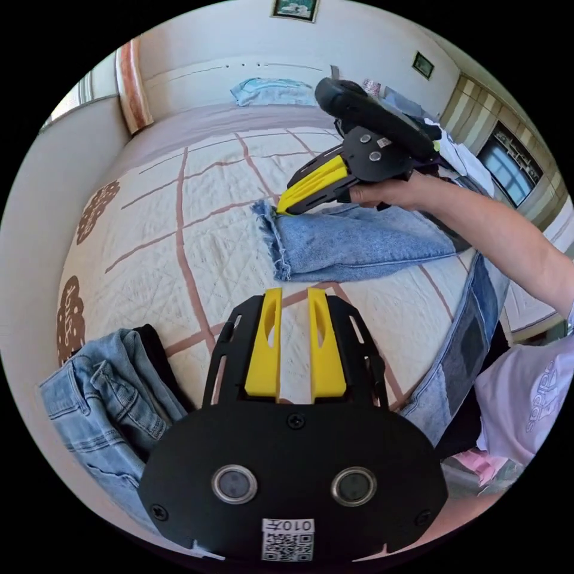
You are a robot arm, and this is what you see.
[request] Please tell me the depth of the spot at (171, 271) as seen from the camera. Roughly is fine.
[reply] 9 in
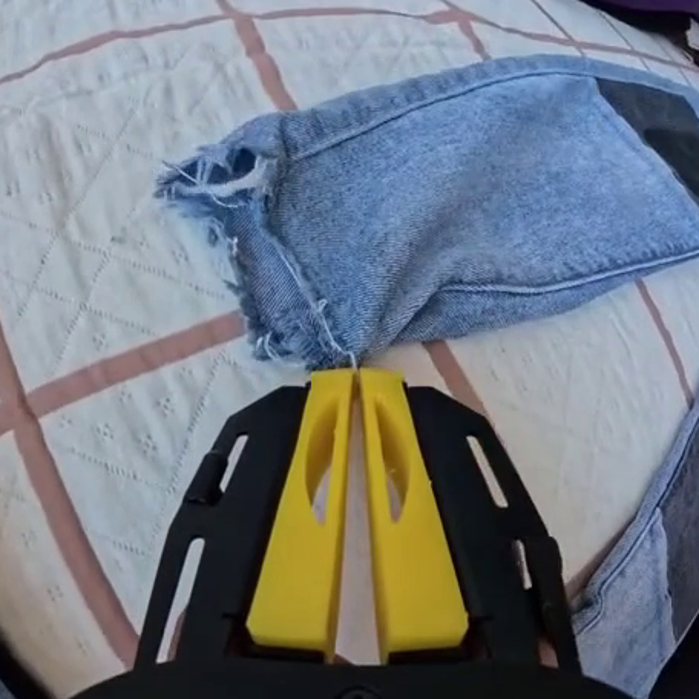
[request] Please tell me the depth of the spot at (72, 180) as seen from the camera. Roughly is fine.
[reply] 7 in
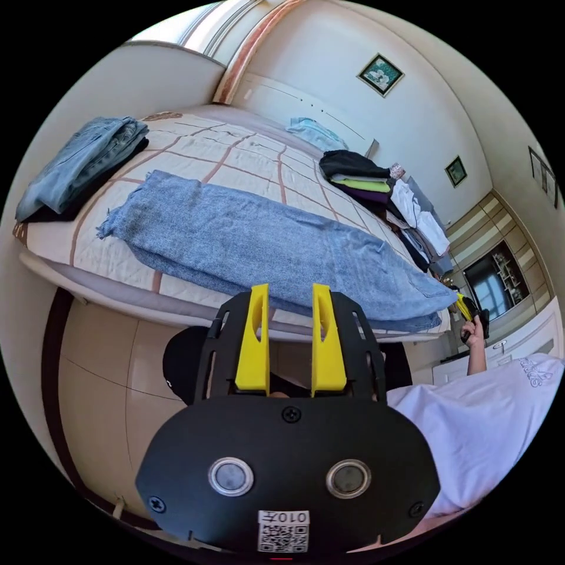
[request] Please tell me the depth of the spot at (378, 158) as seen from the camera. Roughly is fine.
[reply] 69 in
